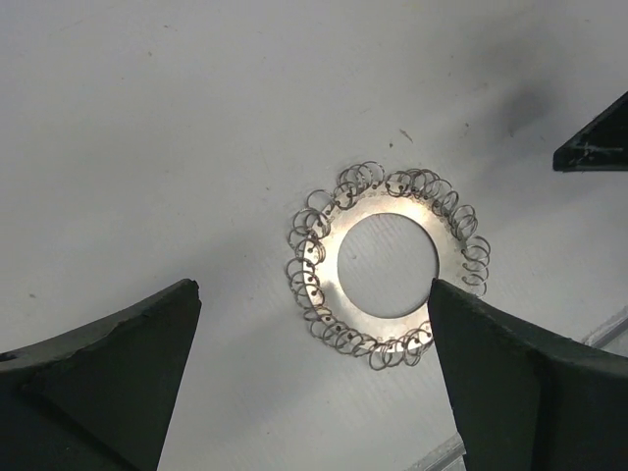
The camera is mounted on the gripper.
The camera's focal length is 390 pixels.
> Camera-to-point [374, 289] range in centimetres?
31.5
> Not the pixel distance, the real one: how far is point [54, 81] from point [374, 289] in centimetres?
30.2
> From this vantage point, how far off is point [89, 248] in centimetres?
29.1
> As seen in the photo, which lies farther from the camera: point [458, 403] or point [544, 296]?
point [544, 296]
